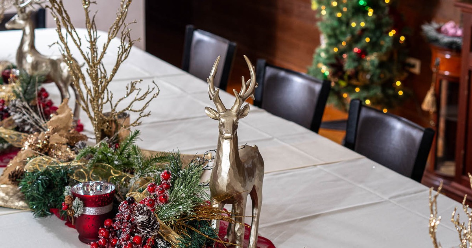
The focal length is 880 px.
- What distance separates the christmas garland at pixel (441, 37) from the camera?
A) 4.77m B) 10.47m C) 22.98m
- A) 4.77m
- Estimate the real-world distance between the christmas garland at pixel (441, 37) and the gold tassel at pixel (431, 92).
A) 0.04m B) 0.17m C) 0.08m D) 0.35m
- D) 0.35m
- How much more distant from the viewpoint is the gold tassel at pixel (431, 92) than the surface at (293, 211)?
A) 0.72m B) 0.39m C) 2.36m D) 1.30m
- C) 2.36m
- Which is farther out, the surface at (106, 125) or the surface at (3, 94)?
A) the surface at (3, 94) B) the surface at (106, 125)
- A) the surface at (3, 94)
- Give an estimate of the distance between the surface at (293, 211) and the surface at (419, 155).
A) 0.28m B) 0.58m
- B) 0.58m
